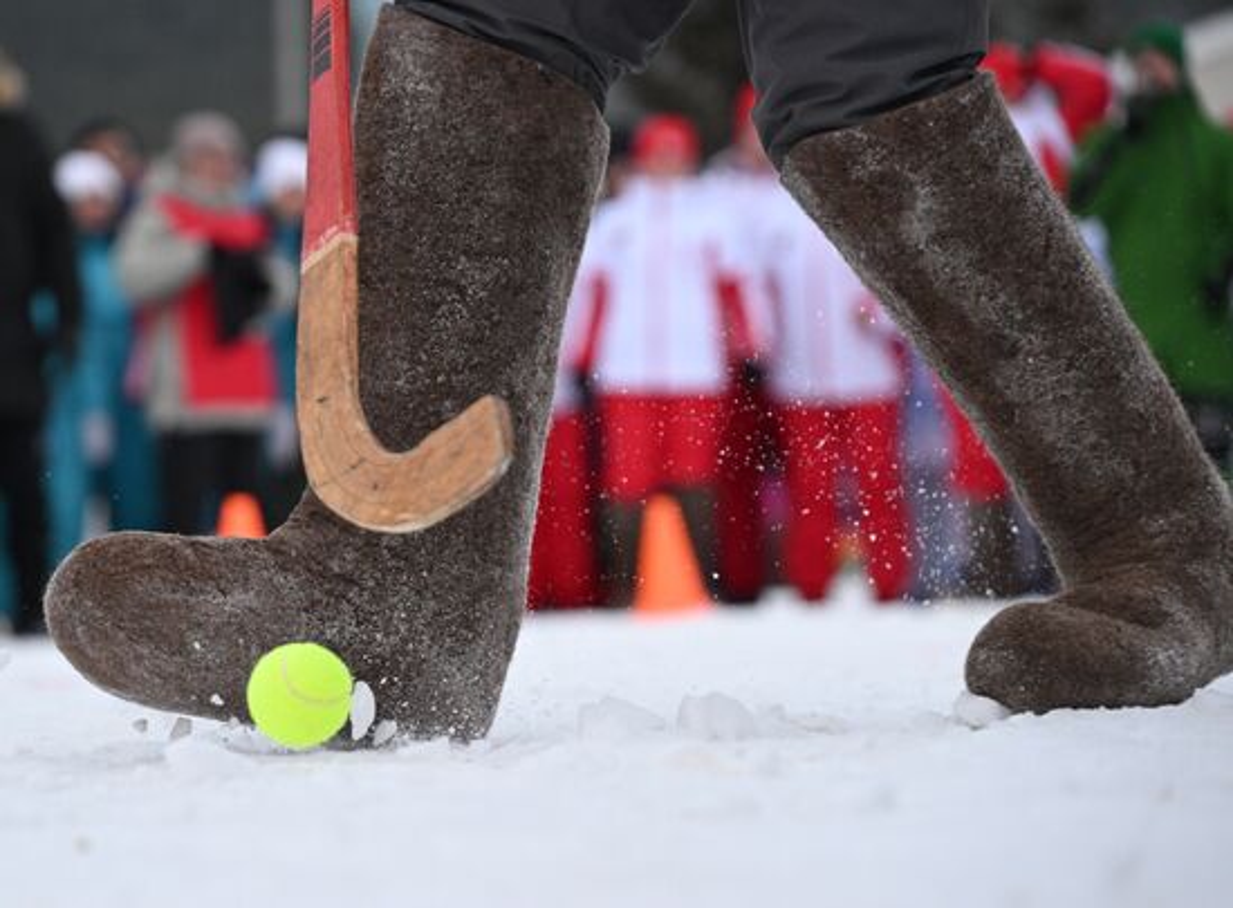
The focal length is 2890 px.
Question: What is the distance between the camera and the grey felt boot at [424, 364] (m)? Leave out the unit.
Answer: 1.87

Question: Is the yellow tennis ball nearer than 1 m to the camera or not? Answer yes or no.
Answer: No

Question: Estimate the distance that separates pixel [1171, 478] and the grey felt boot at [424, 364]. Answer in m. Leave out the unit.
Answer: 0.52

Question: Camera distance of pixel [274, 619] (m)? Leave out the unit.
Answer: 1.85

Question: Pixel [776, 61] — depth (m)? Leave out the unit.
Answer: 1.93

